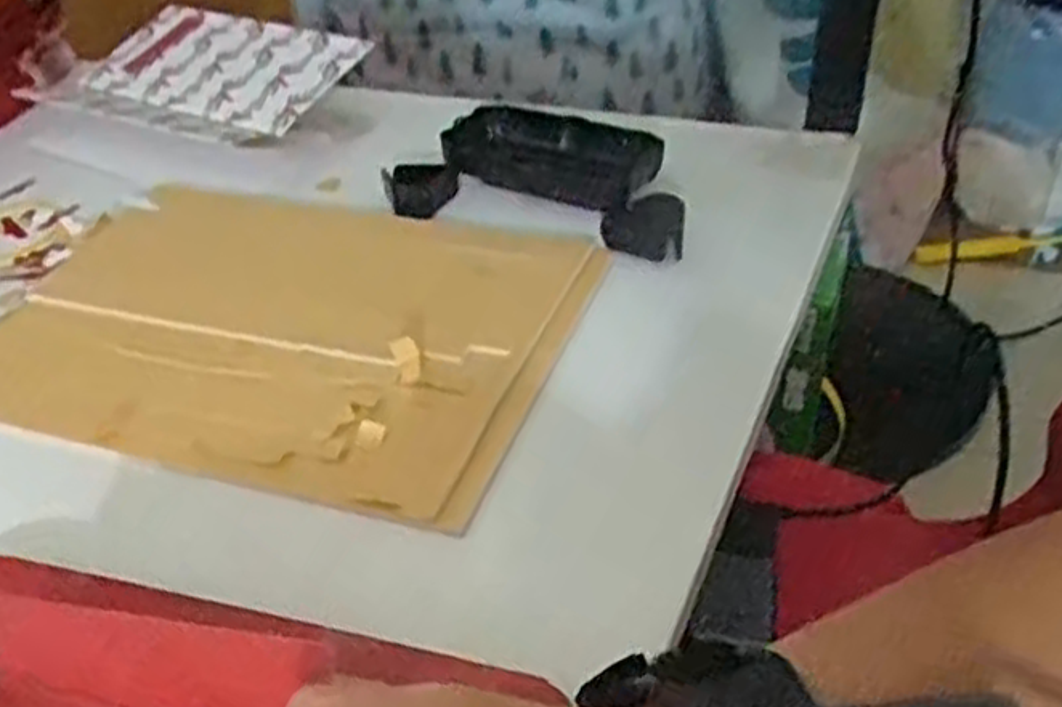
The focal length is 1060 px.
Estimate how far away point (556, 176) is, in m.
0.529
